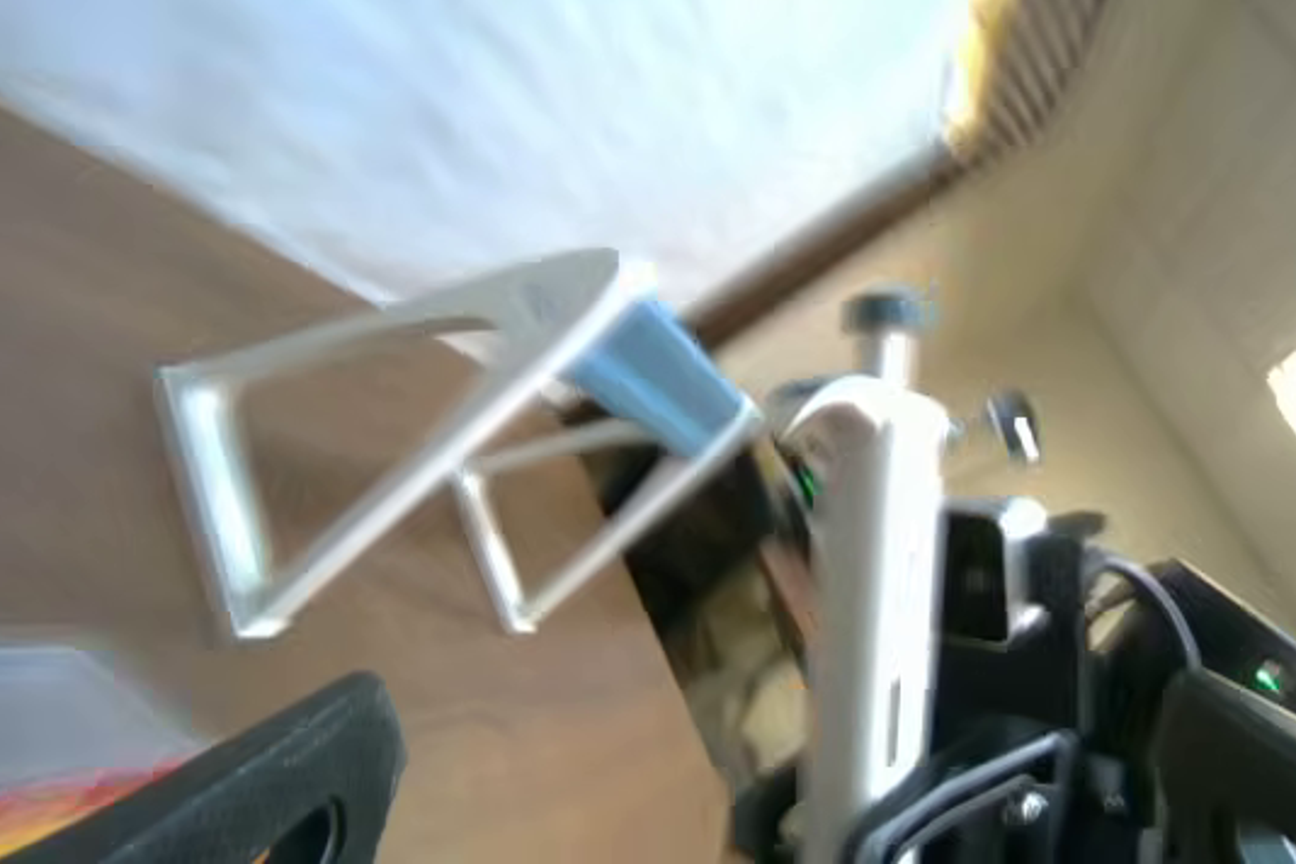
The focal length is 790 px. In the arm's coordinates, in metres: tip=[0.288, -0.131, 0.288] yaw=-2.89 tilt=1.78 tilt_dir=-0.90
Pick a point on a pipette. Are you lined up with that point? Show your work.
Pipette: pixel (872, 600)
Spot straight below the gripper: left of the image
Gap right in the image ≈ 0.014 m
Gap up in the image ≈ 0.095 m
Image right, in the arm's axes = (cos(yaw), sin(yaw)) = (cos(-2.89), sin(-2.89)) = (-0.969, -0.249)
Image up, in the arm's axes = (-sin(yaw), cos(yaw)) = (0.249, -0.969)
Move = gap right × image right + gap up × image up = 0.014 × (-0.969, -0.249) + 0.095 × (0.249, -0.969) = (0.010, -0.096) m
New position = tip + move = (0.288, -0.131) + (0.010, -0.096) = (0.298, -0.227) m
Distance to move = √(0.010² + (-0.096)²) = 0.097 m
Lined up (within 0.02 m)? 0.097 ≥ 0.02, so no
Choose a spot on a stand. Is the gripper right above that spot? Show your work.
Stand: pixel (486, 428)
Spot straight below the gripper: left of the image
Gap right in the image ≈ -0.108 m, ignoring height (the point only appears right of the landing spot because of the viewpoint)
Gap up in the image ≈ 0.310 m
Image right, in the arm's axes = (cos(yaw), sin(yaw)) = (cos(-2.89), sin(-2.89)) = (-0.969, -0.249)
Image up, in the arm's axes = (-sin(yaw), cos(yaw)) = (0.249, -0.969)
Move = gap right × image right + gap up × image up = -0.108 × (-0.969, -0.249) + 0.310 × (0.249, -0.969) = (0.182, -0.273) m
New position = tip + move = (0.288, -0.131) + (0.182, -0.273) = (0.470, -0.404) m
Distance to move = √(0.182² + (-0.273)²) = 0.328 m
Lined up (within 0.02 m)? 0.328 ≥ 0.02, so no
